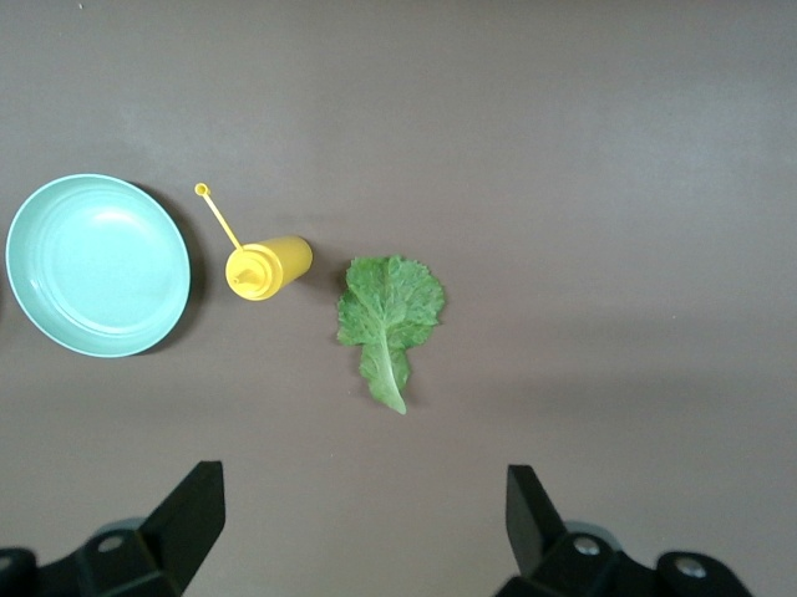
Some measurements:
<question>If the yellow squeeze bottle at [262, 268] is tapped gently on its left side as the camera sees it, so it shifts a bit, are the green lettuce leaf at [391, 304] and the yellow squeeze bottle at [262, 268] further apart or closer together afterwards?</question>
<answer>Closer together.</answer>
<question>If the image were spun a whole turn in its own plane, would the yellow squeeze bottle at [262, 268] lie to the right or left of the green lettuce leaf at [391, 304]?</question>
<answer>Left.</answer>
